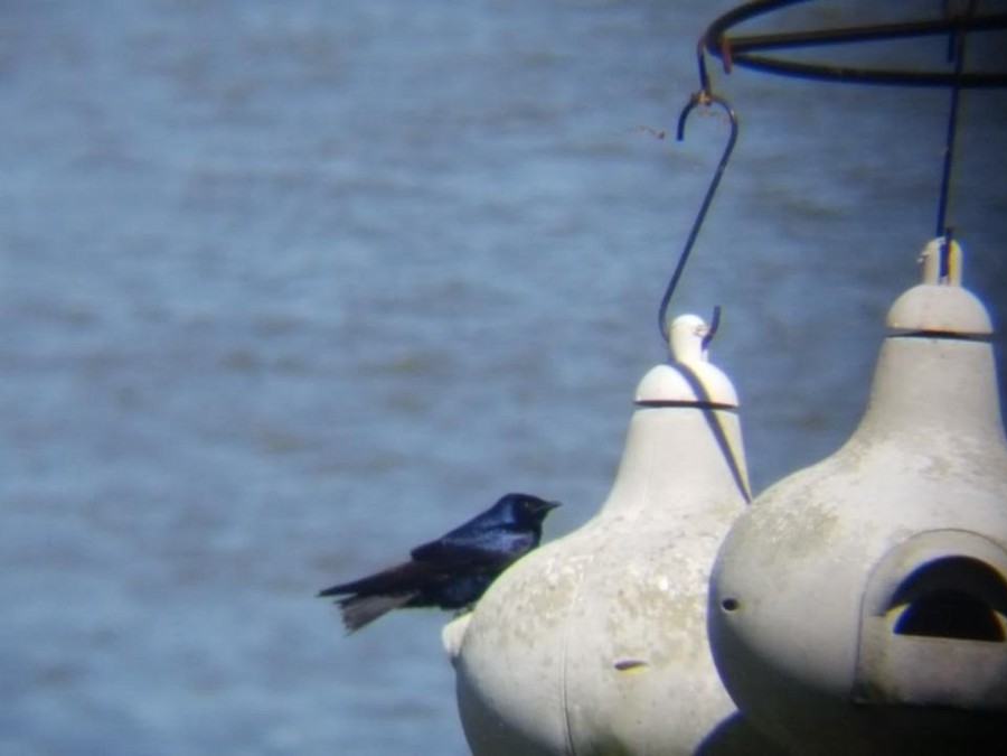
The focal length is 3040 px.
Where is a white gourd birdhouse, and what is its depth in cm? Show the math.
Location: (914, 562)
Edge pixels: (858, 752), (959, 248)
Span in pixels = sqrt((959 - 858)^2 + (752 - 248)^2) = 514 px
True span ≈ 31.0 cm
Distance = focal length * true span / span in pixels = 3040 * 31.0 / 514 = 183.3 cm
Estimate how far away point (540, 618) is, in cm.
207.3
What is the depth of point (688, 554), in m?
2.075
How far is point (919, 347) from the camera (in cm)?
192.6
